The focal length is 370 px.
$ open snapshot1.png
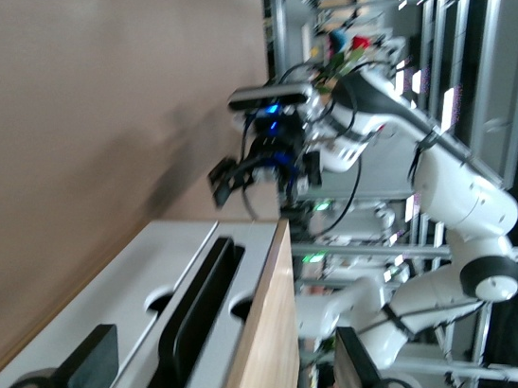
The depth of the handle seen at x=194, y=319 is 12.2 in.
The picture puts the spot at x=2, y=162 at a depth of 12.0 in.
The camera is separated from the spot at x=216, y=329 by 12.5 in.
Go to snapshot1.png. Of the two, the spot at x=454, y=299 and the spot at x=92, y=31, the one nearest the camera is the spot at x=92, y=31.
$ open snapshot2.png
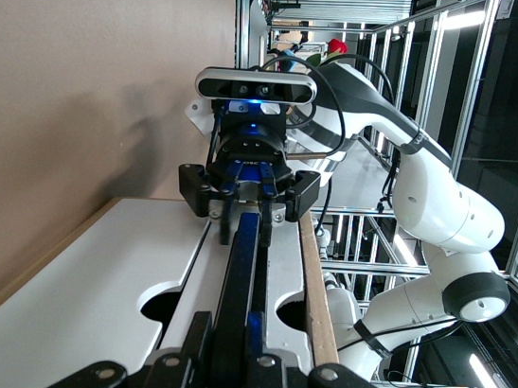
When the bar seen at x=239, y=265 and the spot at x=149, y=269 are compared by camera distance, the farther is the spot at x=149, y=269.
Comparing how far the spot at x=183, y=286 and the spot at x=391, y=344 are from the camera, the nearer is the spot at x=183, y=286.
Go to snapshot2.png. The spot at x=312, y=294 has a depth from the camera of 9.7 in.
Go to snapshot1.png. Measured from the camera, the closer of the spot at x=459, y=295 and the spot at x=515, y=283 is the spot at x=515, y=283.
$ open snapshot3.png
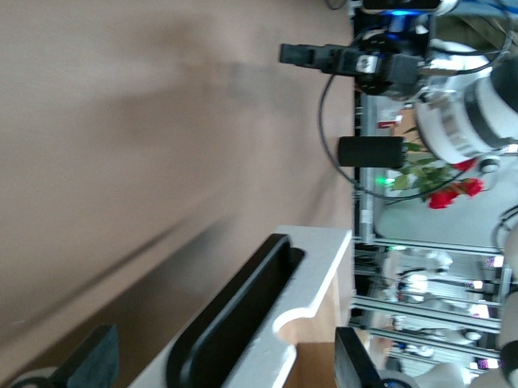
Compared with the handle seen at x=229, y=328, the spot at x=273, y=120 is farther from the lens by 17.8 in.
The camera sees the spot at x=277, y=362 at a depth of 8.1 in.
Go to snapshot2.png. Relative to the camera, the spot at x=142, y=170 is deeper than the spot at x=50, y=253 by 7.5 in.
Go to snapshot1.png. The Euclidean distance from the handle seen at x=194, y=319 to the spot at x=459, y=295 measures 28.8 in.
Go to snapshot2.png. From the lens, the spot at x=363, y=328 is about 32.7 in away.
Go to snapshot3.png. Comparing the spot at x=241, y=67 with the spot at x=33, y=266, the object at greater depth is the spot at x=241, y=67.
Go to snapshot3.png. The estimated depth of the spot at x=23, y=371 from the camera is 10.4 in.
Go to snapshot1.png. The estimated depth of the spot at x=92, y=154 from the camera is 16.5 in.
